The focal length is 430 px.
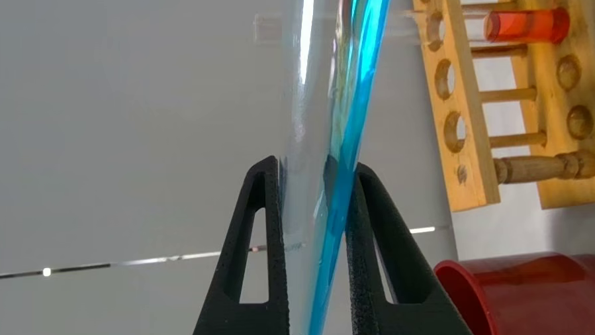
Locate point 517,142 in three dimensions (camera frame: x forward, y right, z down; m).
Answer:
(0.273, 0.136, -0.015)

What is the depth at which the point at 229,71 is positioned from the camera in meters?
0.452

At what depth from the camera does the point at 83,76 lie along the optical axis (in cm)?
43.8

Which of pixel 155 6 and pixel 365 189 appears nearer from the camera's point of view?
pixel 365 189

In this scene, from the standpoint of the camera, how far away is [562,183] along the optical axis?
260 millimetres

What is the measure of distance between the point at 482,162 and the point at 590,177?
2.94 inches

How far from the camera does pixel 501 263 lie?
0.797 feet

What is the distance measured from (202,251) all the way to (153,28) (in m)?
0.241

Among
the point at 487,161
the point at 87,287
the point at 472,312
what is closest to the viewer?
the point at 487,161

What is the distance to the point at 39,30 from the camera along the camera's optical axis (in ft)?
1.448

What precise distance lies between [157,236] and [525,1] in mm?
359

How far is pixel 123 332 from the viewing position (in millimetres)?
399

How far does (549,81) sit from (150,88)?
1.160 ft

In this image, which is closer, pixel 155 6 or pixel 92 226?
pixel 92 226

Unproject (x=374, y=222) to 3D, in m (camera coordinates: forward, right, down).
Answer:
(0.109, 0.019, 0.014)

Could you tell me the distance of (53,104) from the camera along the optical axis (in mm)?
430

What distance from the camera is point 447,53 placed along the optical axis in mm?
235

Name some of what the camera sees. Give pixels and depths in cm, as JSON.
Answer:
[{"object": "dark red cup", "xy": [568, 322], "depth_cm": 21.5}]
